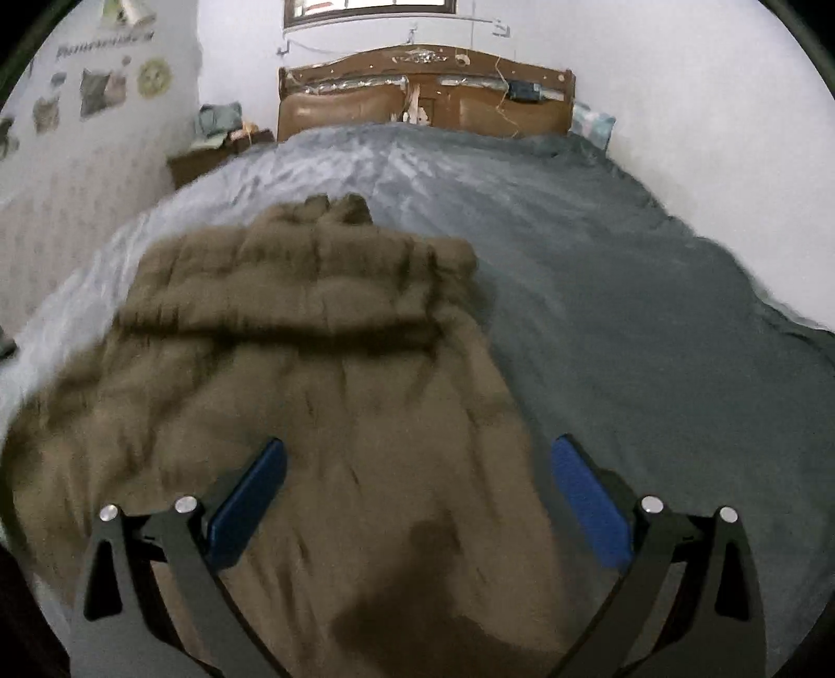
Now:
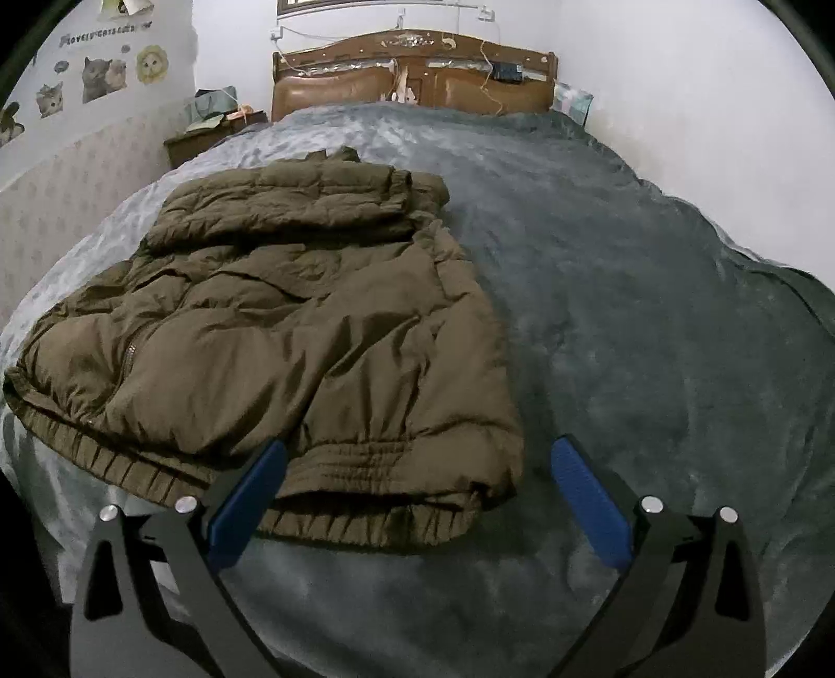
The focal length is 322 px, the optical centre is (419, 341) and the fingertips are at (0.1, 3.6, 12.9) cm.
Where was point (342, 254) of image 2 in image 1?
[347, 374]
